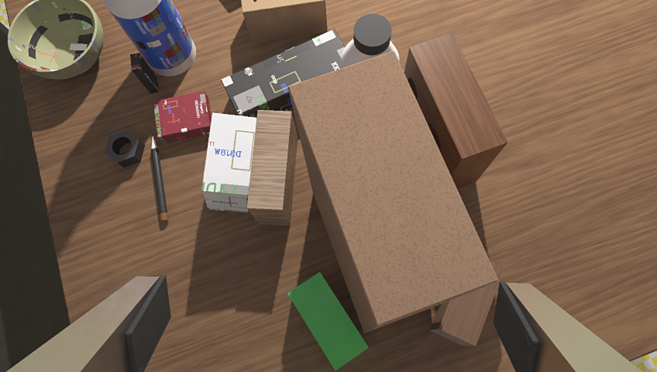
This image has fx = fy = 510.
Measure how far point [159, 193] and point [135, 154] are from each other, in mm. 48 mm
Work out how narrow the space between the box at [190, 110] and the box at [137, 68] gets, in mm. 20 mm
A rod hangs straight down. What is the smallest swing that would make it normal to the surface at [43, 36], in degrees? 47 deg
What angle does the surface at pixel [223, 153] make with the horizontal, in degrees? 10 deg
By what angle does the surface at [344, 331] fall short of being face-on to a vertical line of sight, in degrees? 0 deg
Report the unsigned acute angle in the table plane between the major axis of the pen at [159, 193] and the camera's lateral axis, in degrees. 77 deg
